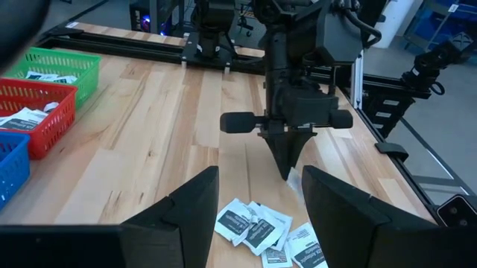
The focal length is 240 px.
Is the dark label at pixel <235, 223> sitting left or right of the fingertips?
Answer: left
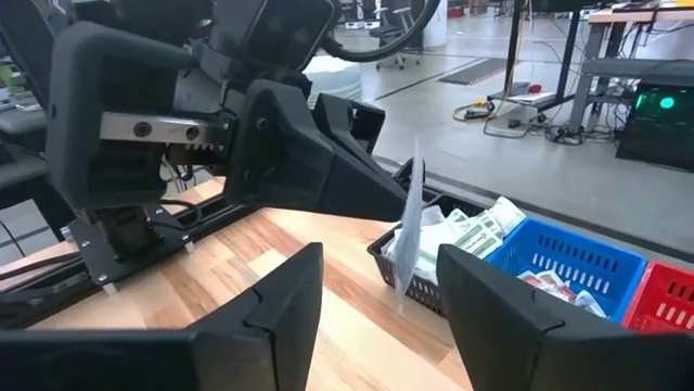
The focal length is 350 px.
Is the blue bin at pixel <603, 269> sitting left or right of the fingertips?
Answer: right
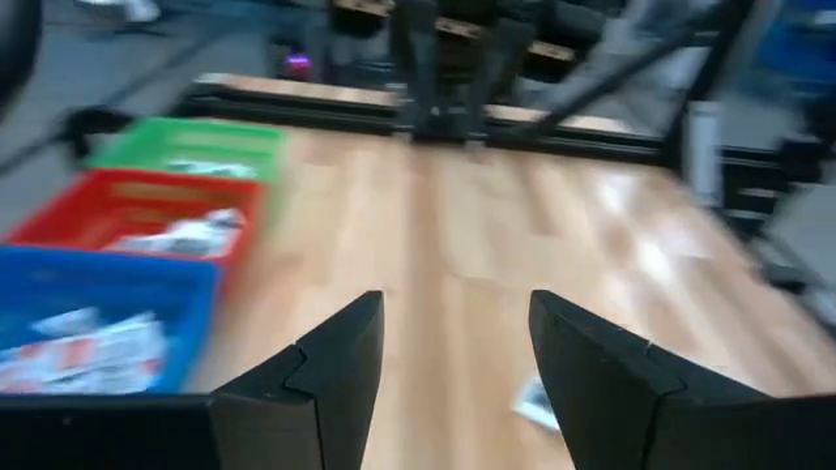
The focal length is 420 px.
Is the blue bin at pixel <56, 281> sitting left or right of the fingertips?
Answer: left
